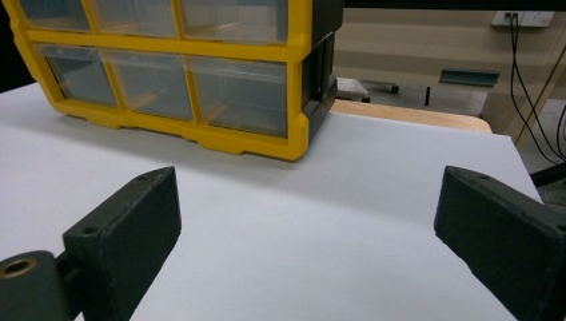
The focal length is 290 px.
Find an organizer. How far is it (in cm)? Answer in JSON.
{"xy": [204, 70], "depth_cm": 28.9}
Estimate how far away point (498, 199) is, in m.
0.07
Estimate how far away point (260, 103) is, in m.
0.30
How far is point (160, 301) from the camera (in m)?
0.19
